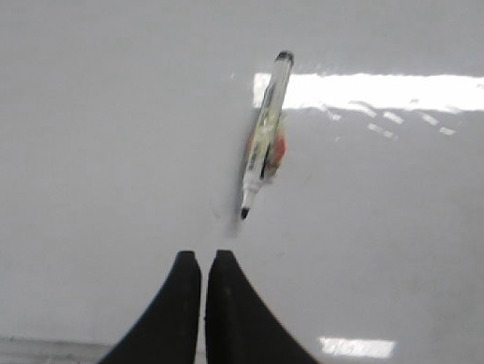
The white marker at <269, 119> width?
Probably around 1.8 cm.
